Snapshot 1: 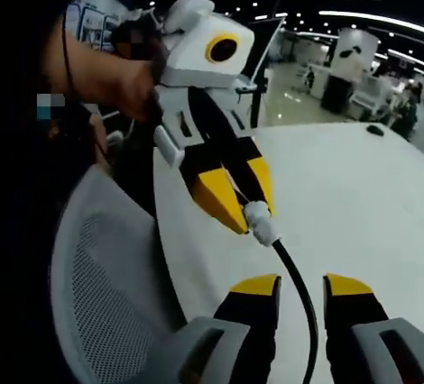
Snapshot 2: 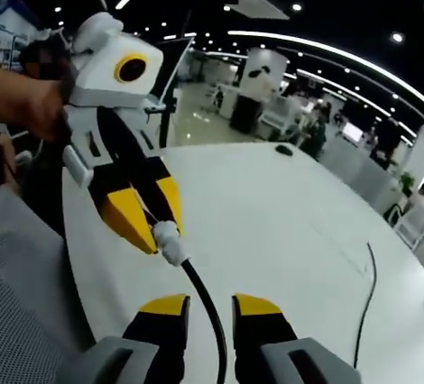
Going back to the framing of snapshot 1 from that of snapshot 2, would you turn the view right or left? left
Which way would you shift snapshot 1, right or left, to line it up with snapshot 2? left
